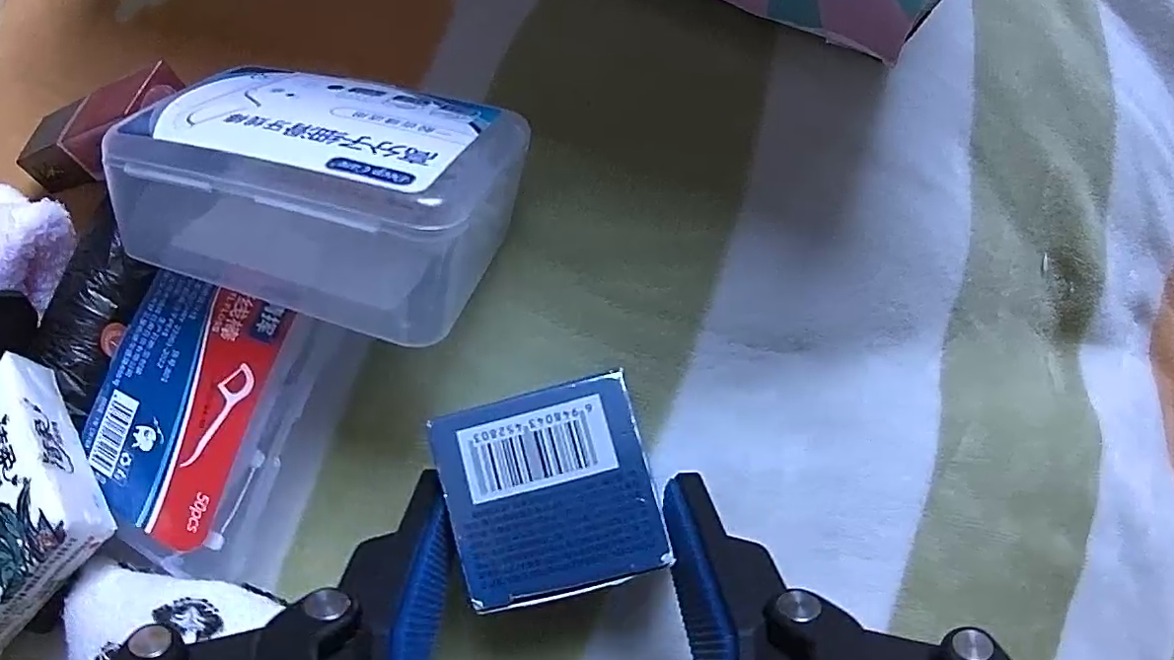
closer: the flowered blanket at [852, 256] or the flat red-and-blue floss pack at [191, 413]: flat red-and-blue floss pack
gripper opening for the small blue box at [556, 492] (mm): 36
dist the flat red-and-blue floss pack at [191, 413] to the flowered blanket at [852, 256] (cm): 16
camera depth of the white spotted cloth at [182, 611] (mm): 90
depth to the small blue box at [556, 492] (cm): 10
